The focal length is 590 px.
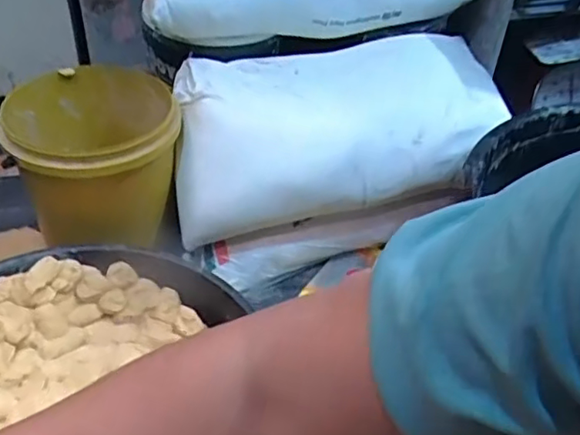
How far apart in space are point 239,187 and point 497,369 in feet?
2.58

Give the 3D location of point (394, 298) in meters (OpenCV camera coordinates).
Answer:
(0.049, 0.038, 0.276)

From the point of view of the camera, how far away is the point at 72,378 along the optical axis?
0.85 metres

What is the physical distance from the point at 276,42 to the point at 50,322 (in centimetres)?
63.9

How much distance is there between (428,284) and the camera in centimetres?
26.9

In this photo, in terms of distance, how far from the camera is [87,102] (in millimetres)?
1127

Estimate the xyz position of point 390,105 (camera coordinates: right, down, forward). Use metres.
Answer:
(0.177, -0.198, 1.042)

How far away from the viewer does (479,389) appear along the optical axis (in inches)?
9.90

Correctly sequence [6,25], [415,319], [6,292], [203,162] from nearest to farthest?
[415,319] → [6,292] → [203,162] → [6,25]

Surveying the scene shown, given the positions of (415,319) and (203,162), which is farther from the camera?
(203,162)

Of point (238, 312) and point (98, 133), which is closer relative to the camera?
point (238, 312)

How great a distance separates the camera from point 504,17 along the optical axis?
1004 mm

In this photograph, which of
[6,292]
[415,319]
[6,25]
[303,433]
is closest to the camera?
[415,319]

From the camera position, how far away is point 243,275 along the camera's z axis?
1088mm

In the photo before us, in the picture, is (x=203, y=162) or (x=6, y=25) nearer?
(x=203, y=162)

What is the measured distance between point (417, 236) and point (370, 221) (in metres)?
0.78

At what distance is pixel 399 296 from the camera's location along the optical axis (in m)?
0.28

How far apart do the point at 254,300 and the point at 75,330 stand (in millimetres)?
339

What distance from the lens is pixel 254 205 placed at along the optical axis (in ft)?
3.33

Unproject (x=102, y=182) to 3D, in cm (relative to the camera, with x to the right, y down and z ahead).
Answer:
(-31.4, -5.8, 99.0)

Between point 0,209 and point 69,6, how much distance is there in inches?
23.50

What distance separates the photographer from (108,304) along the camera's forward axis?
0.93 metres
